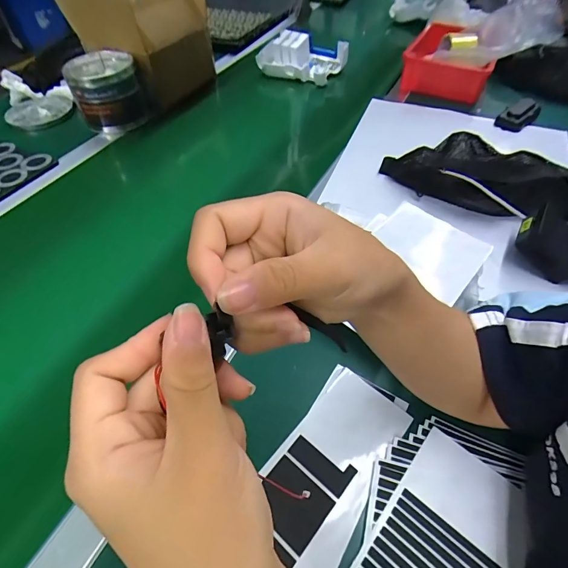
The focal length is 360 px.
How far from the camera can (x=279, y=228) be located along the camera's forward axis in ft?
0.531

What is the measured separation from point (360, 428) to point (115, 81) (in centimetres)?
71.2

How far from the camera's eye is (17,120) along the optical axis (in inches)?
29.25

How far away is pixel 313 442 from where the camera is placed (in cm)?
34.6

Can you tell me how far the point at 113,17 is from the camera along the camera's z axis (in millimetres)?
650

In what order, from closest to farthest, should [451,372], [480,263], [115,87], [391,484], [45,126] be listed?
[451,372], [391,484], [480,263], [115,87], [45,126]

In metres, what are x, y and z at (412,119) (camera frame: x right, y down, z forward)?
(0.277, -0.355, 0.783)

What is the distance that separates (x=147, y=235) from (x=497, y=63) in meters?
0.890

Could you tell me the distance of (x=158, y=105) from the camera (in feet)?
2.519

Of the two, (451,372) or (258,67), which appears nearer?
(451,372)

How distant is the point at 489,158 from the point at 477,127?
0.733 feet

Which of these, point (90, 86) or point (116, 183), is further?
point (116, 183)

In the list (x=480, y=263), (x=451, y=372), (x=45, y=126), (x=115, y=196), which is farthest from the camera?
(x=115, y=196)

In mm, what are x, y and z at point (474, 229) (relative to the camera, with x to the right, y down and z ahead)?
(283, -81, 541)

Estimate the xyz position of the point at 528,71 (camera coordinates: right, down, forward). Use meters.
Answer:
(0.550, -0.478, 0.818)

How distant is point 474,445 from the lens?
0.341 meters

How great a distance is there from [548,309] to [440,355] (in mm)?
84

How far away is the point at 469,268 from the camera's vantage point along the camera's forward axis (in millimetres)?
440

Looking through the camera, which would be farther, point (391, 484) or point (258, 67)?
point (258, 67)

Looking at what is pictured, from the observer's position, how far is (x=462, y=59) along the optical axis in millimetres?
682

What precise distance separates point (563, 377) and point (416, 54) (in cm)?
92.5

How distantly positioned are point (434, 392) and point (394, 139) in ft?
2.332

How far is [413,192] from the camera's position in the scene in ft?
1.875
